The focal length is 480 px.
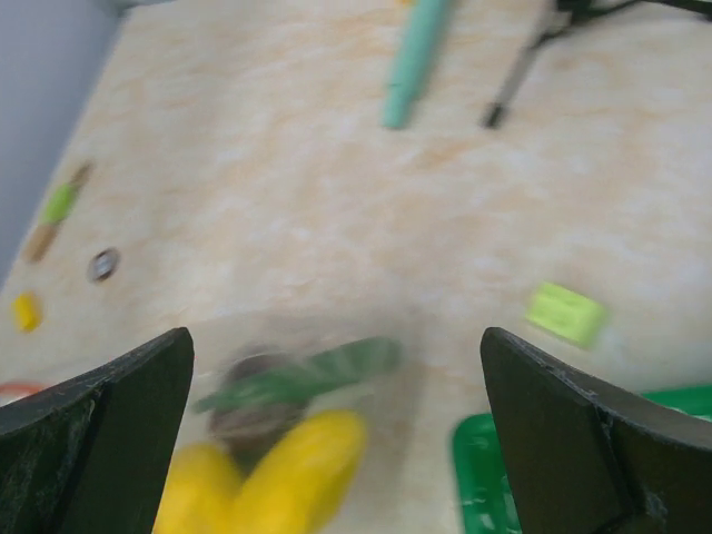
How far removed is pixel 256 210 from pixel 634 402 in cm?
45.3

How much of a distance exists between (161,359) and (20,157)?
29.40 inches

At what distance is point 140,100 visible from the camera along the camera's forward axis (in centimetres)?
65.9

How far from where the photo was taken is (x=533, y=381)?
108 mm

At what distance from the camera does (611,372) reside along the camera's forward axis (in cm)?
33.2

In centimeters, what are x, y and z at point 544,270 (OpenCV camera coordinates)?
(14.5, 0.3, 37.2)

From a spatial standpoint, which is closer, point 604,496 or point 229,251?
point 604,496

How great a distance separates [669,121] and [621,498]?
392 millimetres

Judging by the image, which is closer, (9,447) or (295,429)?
(9,447)

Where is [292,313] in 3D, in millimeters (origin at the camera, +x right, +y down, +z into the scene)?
(-59, 43, 446)

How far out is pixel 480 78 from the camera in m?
0.456

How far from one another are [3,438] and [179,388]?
68 mm

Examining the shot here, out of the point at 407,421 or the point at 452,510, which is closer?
the point at 452,510

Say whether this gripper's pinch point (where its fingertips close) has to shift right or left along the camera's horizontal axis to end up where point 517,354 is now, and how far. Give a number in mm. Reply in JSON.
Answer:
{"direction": "right", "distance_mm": 46}

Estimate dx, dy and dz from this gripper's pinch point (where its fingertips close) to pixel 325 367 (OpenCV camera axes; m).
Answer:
(-0.017, 0.054, 0.211)

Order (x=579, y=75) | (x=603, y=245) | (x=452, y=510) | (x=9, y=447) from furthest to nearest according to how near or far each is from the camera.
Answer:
(x=579, y=75)
(x=603, y=245)
(x=452, y=510)
(x=9, y=447)

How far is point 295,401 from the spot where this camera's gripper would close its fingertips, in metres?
0.218

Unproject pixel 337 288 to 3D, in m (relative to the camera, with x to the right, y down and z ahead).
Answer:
(-0.017, 0.020, 0.438)

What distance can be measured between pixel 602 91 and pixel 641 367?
230 mm

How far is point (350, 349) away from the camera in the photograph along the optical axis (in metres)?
0.371

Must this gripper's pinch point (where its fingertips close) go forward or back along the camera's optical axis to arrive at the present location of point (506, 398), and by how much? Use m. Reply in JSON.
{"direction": "back", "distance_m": 0.023}

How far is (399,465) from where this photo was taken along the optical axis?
364 mm

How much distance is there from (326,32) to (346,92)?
0.329 feet

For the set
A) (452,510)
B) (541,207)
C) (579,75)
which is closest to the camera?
(452,510)

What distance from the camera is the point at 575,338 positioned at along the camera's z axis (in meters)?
0.331

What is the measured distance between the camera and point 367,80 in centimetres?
51.0

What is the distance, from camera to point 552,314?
0.341 metres
